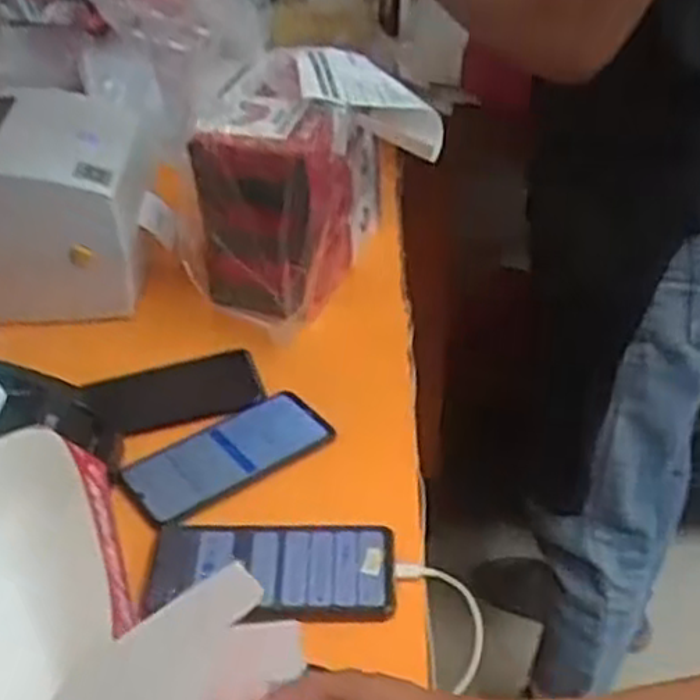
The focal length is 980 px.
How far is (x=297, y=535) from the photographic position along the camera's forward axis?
68.1 centimetres

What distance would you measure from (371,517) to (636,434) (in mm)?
337

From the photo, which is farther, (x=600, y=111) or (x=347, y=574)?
(x=600, y=111)

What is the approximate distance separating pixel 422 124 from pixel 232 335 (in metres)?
0.250

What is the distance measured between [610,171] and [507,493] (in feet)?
2.553

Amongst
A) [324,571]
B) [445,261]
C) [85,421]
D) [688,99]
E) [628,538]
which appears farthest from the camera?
[445,261]

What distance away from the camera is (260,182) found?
0.805m

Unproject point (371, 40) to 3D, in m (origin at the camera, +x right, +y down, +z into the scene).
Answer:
(0.029, -0.421, 1.348)

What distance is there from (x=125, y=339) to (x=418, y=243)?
57.8cm

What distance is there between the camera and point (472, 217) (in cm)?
141.6

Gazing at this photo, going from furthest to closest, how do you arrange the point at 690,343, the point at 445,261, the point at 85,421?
the point at 445,261 > the point at 690,343 > the point at 85,421

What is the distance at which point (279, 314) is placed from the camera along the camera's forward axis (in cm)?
88.8

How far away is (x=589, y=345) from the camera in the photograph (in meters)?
1.485

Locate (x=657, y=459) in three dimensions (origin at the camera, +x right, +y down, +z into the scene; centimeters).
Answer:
(35.8, 12.7, 115.2)

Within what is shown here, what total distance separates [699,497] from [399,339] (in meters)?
0.932

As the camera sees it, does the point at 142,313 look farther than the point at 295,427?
Yes

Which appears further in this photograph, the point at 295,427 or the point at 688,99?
the point at 688,99

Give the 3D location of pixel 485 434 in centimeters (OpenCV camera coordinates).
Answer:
(22.2, 13.9, 161.7)

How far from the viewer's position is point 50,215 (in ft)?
2.778

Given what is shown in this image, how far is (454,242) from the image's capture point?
1423 millimetres

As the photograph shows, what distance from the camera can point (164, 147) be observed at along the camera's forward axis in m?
1.189

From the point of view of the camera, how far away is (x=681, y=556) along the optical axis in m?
1.612

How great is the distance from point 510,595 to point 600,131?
91.2 centimetres
